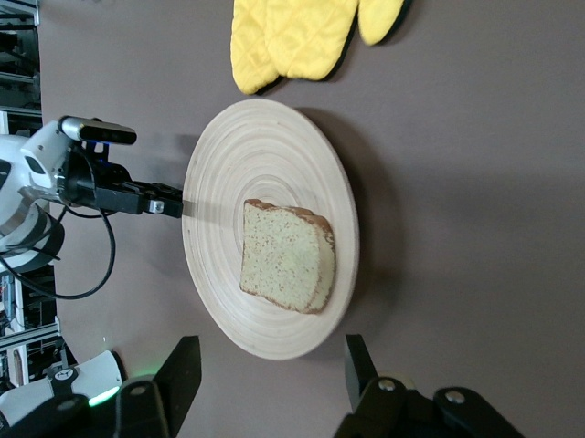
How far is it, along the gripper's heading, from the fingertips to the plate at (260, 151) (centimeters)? 27.0
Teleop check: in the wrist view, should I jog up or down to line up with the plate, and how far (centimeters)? up 11.2
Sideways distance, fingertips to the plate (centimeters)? left 2.7
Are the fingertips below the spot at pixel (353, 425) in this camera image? no
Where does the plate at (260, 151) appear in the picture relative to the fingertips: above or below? above
